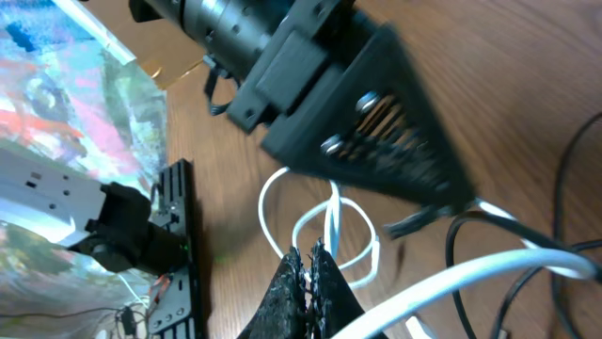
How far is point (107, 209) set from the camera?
0.351m

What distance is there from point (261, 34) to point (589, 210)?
338 mm

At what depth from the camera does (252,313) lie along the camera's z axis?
0.373m

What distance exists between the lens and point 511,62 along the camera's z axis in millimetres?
403

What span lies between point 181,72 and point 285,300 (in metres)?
0.879

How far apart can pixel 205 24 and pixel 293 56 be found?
0.188ft

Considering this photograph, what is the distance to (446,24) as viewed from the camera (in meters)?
0.496

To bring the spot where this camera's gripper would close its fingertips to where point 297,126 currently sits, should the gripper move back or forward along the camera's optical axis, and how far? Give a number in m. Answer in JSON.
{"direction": "forward", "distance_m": 0.022}

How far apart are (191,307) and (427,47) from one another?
513 millimetres

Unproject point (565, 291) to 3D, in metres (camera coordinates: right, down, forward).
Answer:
(0.229, 0.105, 0.258)

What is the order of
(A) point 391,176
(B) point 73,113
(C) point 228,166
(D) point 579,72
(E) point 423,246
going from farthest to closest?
(B) point 73,113 > (C) point 228,166 > (D) point 579,72 > (E) point 423,246 > (A) point 391,176

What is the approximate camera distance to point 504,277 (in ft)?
0.927

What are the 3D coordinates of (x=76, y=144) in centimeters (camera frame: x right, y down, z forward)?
(-65.7, -7.0, 89.7)

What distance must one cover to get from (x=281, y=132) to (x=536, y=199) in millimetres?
312

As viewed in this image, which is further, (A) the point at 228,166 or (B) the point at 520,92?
(A) the point at 228,166

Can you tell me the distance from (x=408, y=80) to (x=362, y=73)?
1.7cm

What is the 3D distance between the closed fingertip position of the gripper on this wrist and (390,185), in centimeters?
5.6

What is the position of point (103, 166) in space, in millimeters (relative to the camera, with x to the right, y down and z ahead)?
(-623, -6, 971)

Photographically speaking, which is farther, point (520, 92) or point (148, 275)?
point (148, 275)

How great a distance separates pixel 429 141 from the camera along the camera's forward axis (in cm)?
11.7

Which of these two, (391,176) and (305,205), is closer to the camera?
(391,176)

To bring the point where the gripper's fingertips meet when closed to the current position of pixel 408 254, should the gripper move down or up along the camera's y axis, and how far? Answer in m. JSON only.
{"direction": "down", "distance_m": 0.059}

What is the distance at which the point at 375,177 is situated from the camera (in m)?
0.124

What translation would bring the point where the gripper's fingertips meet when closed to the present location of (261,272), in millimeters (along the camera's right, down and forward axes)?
(-48, 102, 304)

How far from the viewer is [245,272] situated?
0.409m

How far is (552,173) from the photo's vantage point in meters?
0.311

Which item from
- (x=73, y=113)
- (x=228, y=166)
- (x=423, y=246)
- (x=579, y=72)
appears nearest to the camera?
(x=423, y=246)
